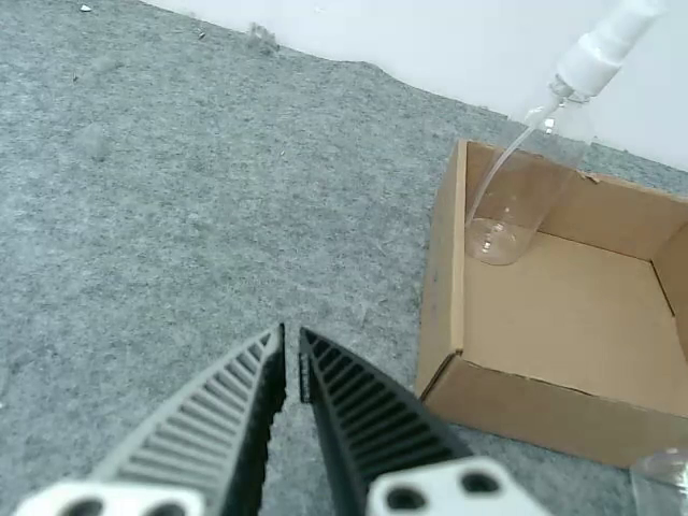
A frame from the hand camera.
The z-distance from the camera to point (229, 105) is 38.3 cm.
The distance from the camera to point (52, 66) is 37.0 cm.
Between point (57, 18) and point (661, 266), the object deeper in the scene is point (57, 18).
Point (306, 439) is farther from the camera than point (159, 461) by 12.9 cm.
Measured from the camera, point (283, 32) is 48.2 cm away.
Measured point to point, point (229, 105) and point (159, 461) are 34.6 cm apart.
